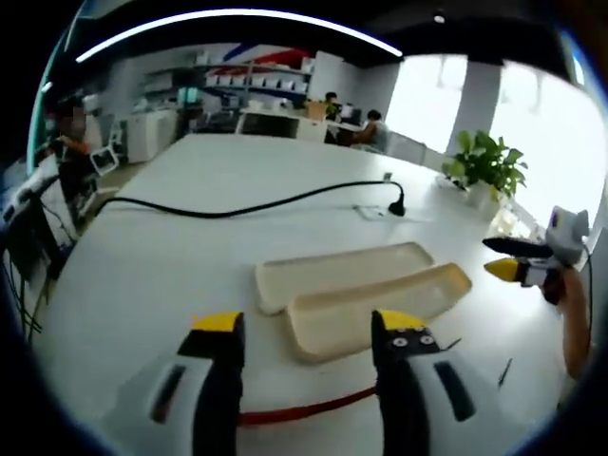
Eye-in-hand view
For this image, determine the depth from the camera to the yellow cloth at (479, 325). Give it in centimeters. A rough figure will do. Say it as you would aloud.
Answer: Not in the image.
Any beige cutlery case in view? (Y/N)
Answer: Y.
